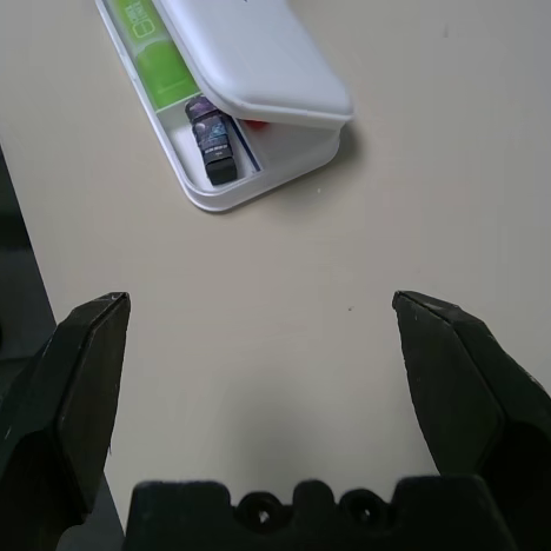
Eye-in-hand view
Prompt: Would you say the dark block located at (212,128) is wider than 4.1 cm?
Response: no

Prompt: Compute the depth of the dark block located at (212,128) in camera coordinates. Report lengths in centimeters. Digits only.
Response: 24.2

